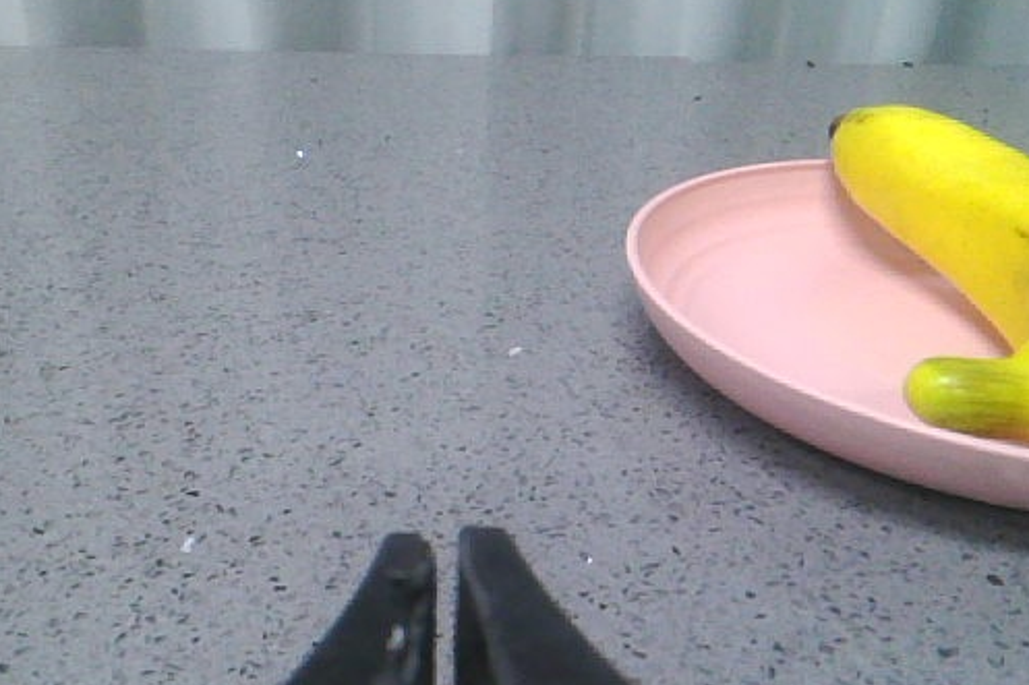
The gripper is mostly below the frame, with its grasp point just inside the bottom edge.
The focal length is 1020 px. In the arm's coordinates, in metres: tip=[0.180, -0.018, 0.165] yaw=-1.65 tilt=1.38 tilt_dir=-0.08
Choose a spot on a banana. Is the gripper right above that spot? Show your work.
Banana: at (994, 239)
Where the gripper would land: below the picture
Error right in the picture ≈ 0.161 m
Error up in the picture ≈ 0.189 m
Picture right, in the arm's axes = (cos(yaw), sin(yaw)) = (cos(-1.65), sin(-1.65)) = (-0.079, -0.997)
Picture up, in the arm's axes = (-sin(yaw), cos(yaw)) = (0.997, -0.079)
Move = error right × picture right + error up × picture up = 0.161 × (-0.079, -0.997) + 0.189 × (0.997, -0.079) = (0.176, -0.175) m
New position = tip + move = (0.180, -0.018) + (0.176, -0.175) = (0.356, -0.193) m
Distance to move = √(0.176² + (-0.175)²) = 0.248 m
Lined up (within 0.02 m)? 0.248 ≥ 0.02, so no
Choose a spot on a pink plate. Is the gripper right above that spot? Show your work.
Pink plate: at (773, 309)
Where the gripper would land: below the picture
Error right in the picture ≈ 0.112 m
Error up in the picture ≈ 0.208 m
Picture right, in the arm's axes = (cos(yaw), sin(yaw)) = (cos(-1.65), sin(-1.65)) = (-0.079, -0.997)
Picture up, in the arm's axes = (-sin(yaw), cos(yaw)) = (0.997, -0.079)
Move = error right × picture right + error up × picture up = 0.112 × (-0.079, -0.997) + 0.208 × (0.997, -0.079) = (0.199, -0.128) m
New position = tip + move = (0.180, -0.018) + (0.199, -0.128) = (0.379, -0.146) m
Distance to move = √(0.199² + (-0.128)²) = 0.237 m
Lined up (within 0.02 m)? 0.237 ≥ 0.02, so no
